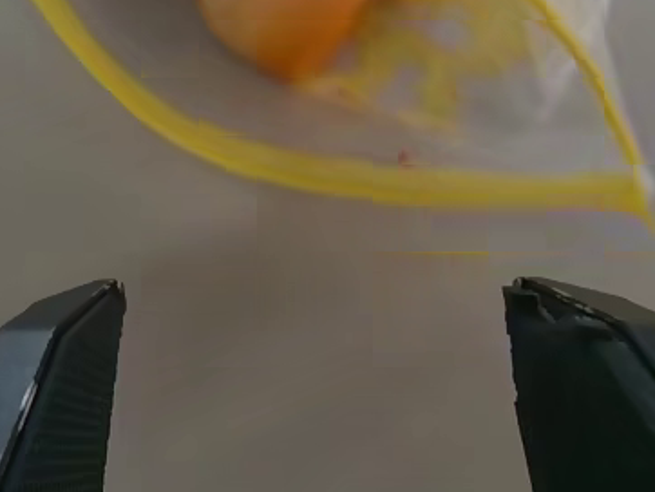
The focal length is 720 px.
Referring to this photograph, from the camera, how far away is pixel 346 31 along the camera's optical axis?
18.5 centimetres

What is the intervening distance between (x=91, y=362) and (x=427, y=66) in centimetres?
13.7

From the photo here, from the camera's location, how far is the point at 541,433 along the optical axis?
0.090 meters

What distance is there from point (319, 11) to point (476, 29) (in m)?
0.050

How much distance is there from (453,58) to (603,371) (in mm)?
135

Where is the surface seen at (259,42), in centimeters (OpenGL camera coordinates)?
(-1.7, 5.1, -17.5)

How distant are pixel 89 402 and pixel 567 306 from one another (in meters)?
0.057

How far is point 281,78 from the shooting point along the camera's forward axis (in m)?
0.179

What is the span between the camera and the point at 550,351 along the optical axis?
88 millimetres

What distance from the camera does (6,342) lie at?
2.82 inches

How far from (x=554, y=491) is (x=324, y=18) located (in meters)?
0.127

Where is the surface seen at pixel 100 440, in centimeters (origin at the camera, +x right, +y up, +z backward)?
(-2.8, -2.4, -8.5)

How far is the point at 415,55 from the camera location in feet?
0.631

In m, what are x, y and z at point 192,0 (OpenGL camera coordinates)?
(-0.035, 0.064, -0.182)

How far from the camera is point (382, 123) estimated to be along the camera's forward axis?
179 mm

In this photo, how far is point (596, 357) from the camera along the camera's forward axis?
77 millimetres

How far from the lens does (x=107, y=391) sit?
91 millimetres
